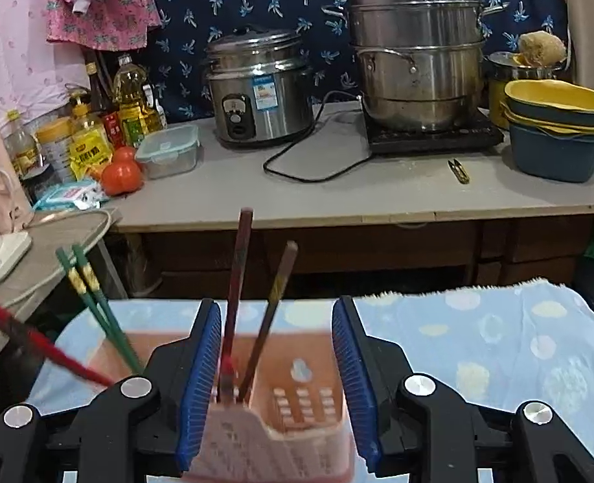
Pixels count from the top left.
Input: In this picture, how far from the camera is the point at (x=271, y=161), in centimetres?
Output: 85.3 cm
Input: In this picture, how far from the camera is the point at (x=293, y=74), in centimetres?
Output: 85.5 cm
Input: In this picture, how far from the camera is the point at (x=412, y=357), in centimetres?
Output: 38.4 cm
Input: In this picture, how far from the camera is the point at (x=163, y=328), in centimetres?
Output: 48.0 cm
